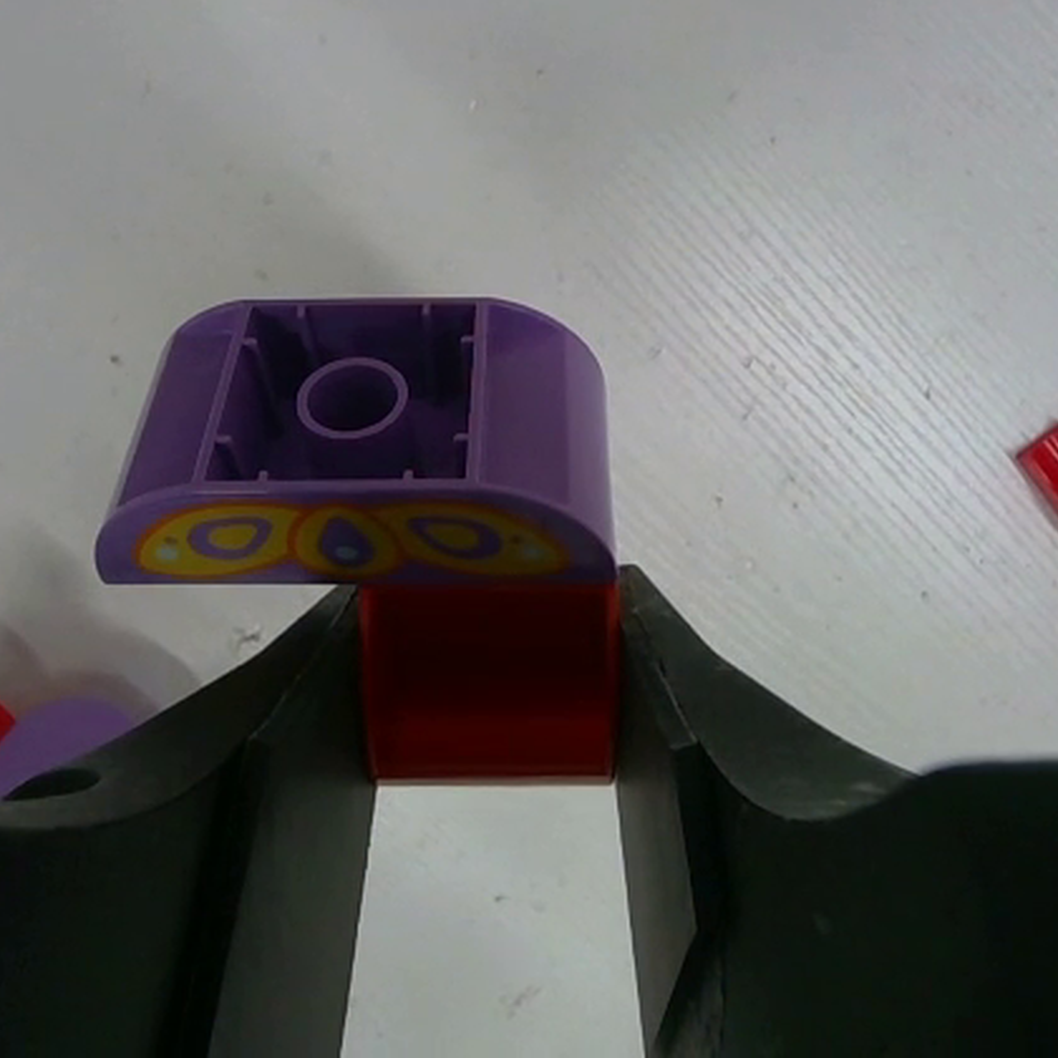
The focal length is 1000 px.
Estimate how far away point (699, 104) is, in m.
0.263
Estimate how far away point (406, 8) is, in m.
0.262
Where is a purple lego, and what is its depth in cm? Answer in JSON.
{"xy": [323, 442], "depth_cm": 11.9}
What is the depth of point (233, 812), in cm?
7.2
